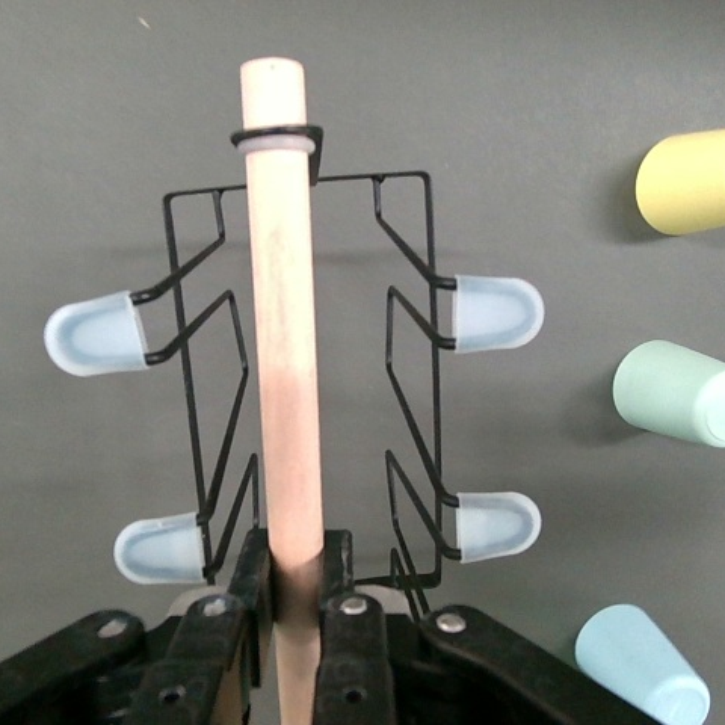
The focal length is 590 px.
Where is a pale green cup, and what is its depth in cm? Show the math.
Position in the image: (675, 391)
Opposite edges: (675, 437), (702, 355)
Apparent span = sqrt((702 - 675)^2 + (437 - 355)^2) = 86 px
Physical span ≈ 6.2 cm
Depth = focal length * physical span / apparent span = 590 * 6.2 / 86 = 42.5 cm
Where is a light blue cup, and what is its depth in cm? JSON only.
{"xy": [623, 650], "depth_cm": 47.2}
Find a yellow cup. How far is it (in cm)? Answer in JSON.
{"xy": [710, 180], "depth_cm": 39.3}
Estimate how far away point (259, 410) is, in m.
0.440
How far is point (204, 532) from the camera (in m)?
0.192
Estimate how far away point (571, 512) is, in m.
0.497
